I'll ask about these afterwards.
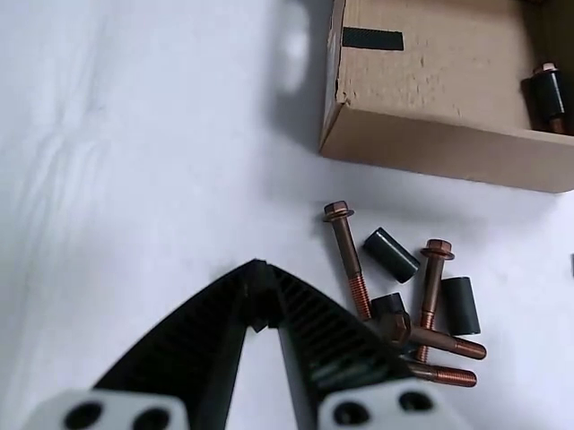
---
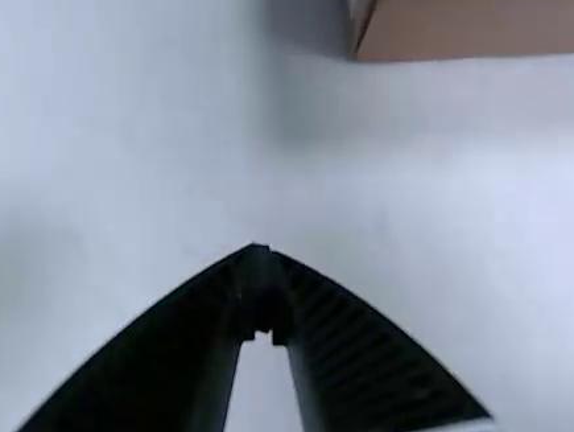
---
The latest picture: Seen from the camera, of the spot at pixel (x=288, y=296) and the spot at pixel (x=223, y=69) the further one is the spot at pixel (x=223, y=69).
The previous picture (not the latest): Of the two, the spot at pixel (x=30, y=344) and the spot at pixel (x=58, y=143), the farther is the spot at pixel (x=58, y=143).
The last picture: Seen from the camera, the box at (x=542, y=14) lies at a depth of 21.2 centimetres.
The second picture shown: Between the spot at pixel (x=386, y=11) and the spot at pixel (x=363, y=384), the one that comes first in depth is the spot at pixel (x=363, y=384).
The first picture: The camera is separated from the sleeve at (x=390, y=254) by 24.8 centimetres.
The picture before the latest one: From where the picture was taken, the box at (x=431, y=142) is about 23.9 centimetres away.
